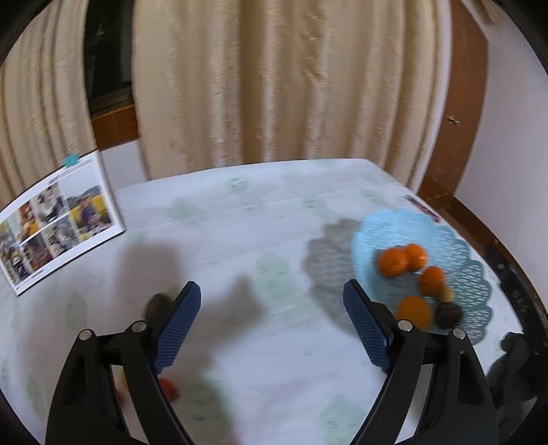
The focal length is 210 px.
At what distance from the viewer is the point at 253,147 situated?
0.605 m

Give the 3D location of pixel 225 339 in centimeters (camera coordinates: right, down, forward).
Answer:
(-4.4, 11.1, 18.1)

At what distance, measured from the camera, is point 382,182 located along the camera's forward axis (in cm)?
44.1

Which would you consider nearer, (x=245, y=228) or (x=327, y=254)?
(x=327, y=254)

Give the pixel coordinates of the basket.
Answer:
[469, 274]

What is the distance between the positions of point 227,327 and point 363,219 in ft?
0.879

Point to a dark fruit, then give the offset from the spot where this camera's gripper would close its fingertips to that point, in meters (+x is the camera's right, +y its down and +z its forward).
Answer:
(156, 305), offset (-0.115, 0.044, 0.046)

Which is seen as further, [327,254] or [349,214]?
[349,214]

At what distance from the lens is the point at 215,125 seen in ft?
1.564

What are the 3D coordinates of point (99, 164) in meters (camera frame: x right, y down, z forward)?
(-0.260, -0.092, 0.228)

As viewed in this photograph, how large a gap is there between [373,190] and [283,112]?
0.397 meters

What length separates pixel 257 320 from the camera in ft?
0.654

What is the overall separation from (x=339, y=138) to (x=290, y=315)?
73.0 cm

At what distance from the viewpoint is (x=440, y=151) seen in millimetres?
1122

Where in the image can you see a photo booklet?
(58, 223)

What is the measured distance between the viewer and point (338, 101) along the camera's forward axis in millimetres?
647

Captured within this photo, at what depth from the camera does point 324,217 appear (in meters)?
0.332

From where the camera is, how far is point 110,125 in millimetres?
447

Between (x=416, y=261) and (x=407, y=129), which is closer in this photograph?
(x=416, y=261)

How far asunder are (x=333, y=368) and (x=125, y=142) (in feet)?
2.442
